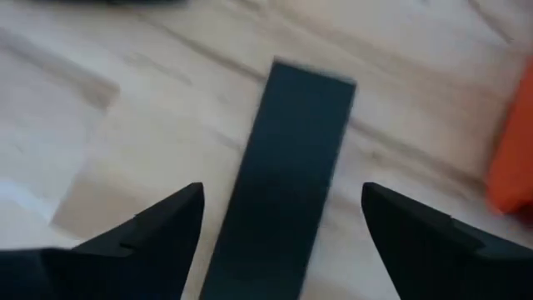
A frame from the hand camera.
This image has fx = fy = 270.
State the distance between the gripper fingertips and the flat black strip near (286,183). About 0.032 metres.
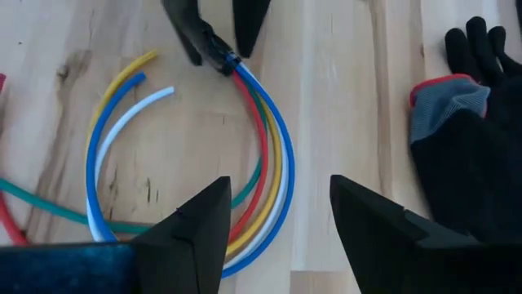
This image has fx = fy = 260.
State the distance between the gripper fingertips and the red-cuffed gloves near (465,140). About 0.185 metres.
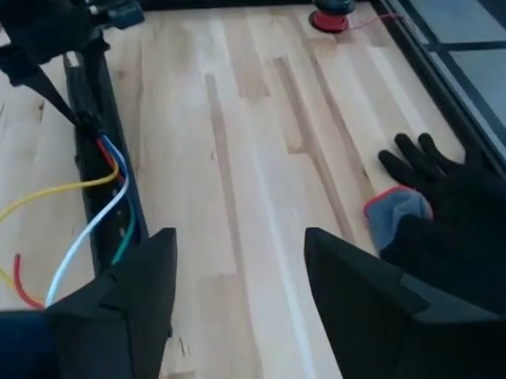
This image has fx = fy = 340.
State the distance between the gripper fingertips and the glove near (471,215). About 0.355 metres.
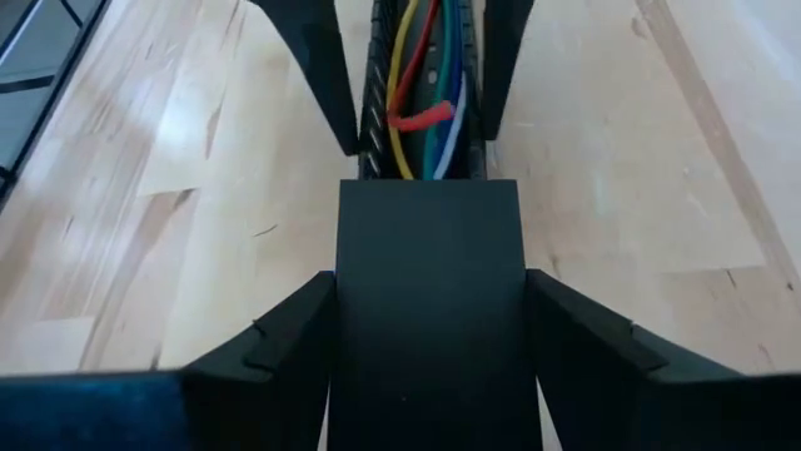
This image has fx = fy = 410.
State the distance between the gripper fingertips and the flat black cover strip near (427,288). About 0.013 metres.
